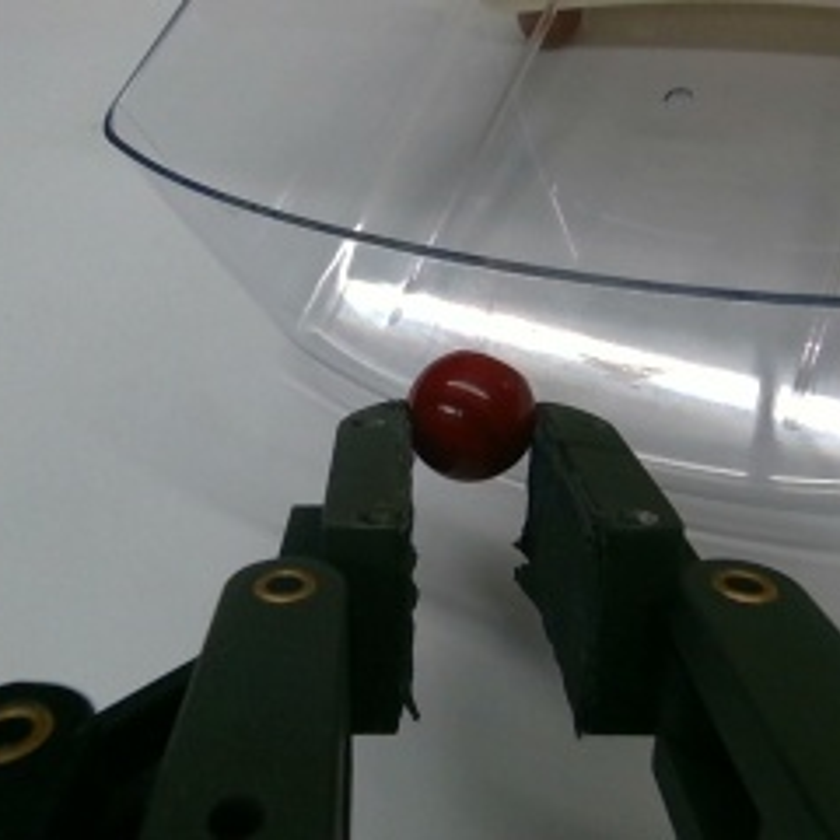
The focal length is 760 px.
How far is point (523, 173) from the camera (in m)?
0.180
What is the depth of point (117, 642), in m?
0.138
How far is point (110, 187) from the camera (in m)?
0.221
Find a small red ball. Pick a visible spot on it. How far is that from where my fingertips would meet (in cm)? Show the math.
Where the fingertips would meet: pixel (467, 478), depth ≈ 11.2 cm
Small red ball: pixel (467, 393), depth ≈ 9.4 cm
Forward = object depth - fingertip depth = 9.4 - 11.2 = -1.8 cm
Right of the fingertips ≈ -0.2 cm
Down from the fingertips ≈ -1.2 cm
Total distance = √(forward² + right² + down²) = √((-1.8)² + (-0.2)² + (-1.2)²) = 2.2 cm
